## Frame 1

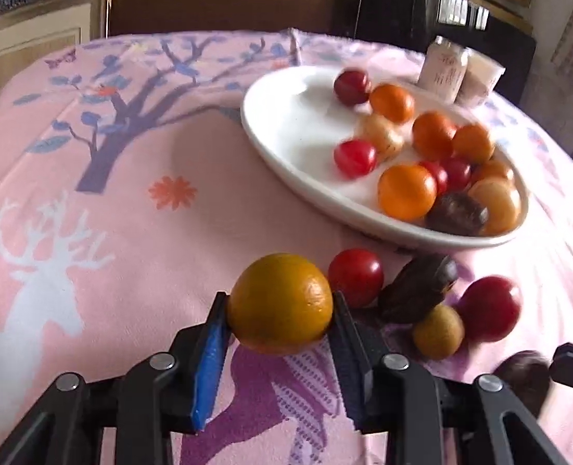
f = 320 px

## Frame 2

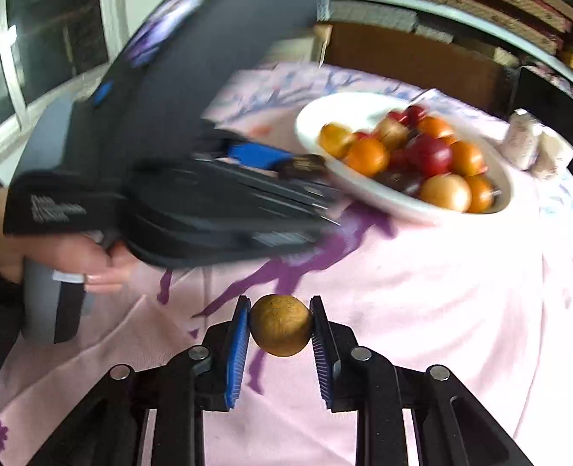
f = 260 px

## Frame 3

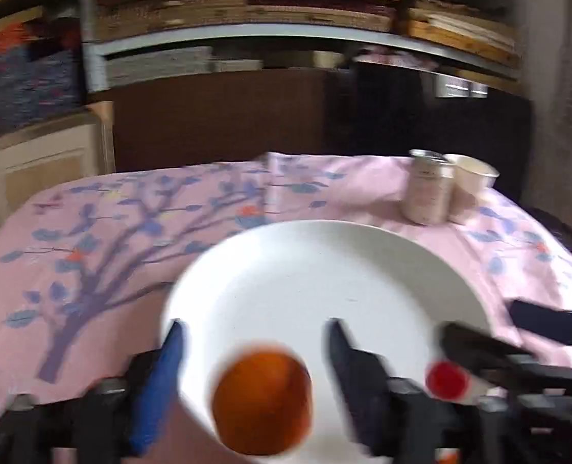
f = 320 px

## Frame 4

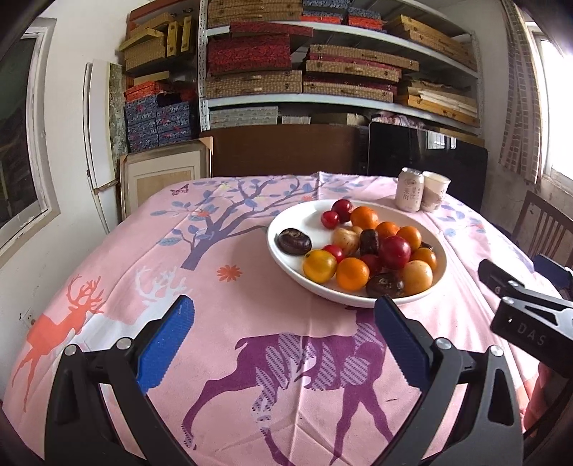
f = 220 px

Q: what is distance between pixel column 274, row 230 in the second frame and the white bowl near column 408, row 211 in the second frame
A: Around 13 centimeters, point to point.
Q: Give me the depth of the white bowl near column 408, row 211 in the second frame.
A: It's roughly 18 centimeters from the lens.
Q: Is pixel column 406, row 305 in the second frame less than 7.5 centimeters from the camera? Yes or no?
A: No
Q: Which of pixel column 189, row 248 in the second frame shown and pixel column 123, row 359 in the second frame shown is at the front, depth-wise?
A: Pixel column 189, row 248 in the second frame shown, by the look of it.
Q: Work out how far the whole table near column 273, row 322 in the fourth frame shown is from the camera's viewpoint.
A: Close to 21 centimeters.
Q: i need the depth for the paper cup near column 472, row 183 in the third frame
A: Its depth is about 37 centimeters.
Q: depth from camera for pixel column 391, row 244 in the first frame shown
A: About 20 centimeters from the camera.
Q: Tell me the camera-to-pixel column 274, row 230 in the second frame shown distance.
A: 9 centimeters or so.
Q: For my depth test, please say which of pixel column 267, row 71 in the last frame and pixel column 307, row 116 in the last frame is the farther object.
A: Pixel column 307, row 116 in the last frame lies farther out.
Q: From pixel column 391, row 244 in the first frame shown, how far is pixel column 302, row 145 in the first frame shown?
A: I get 11 centimeters.
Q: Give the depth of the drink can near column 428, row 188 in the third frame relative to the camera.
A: I'd say 37 centimeters.
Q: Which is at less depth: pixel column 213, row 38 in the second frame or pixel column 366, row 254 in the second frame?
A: pixel column 213, row 38 in the second frame
